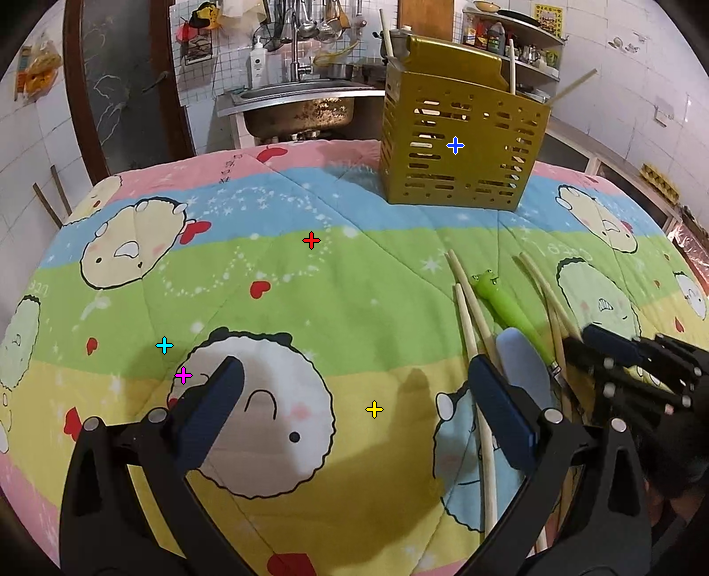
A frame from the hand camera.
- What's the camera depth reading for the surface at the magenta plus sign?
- 5 inches.
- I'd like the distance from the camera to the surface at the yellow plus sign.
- 5 inches.
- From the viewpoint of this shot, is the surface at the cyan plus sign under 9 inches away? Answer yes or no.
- Yes.
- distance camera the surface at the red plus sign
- 8 inches.
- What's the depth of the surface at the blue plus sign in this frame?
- 8 inches.
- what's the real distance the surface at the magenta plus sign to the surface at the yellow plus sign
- 4 inches.
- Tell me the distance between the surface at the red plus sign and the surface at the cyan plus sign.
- 5 inches.
